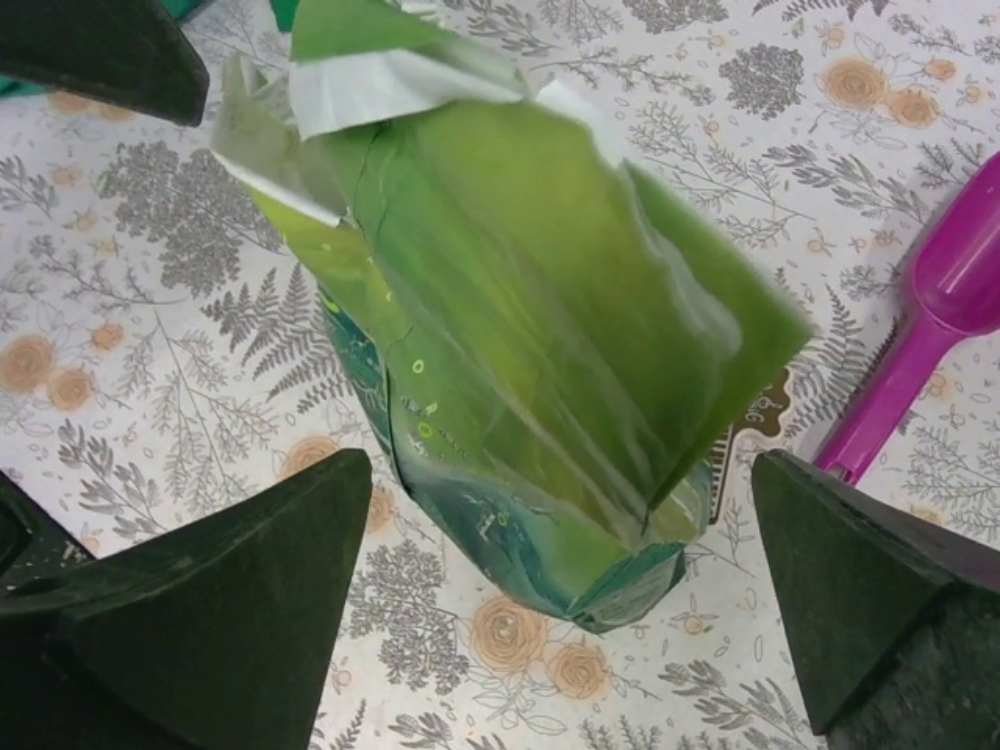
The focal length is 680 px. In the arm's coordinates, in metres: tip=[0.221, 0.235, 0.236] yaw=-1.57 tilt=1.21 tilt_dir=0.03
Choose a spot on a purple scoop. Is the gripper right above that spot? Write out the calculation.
Purple scoop: at (988, 250)
Spot straight below the gripper: (602, 556)
Gap right in the picture: about 0.207 m
Gap up in the picture: about 0.148 m
Picture right, in the arm's axes = (cos(yaw), sin(yaw)) = (cos(-1.57), sin(-1.57)) = (0.001, -1.000)
Picture up, in the arm's axes = (-sin(yaw), cos(yaw)) = (1.000, 0.001)
Move = gap right * picture right + gap up * picture up = 0.207 * (0.001, -1.000) + 0.148 * (1.000, 0.001) = (0.148, -0.207) m
Target = tip + move = (0.221, 0.235) + (0.148, -0.207) = (0.369, 0.028) m
Length of the move = sqrt(0.148^2 + (-0.207)^2) = 0.254 m
Lined up (within 0.02 m)? 0.254 >= 0.02, so no
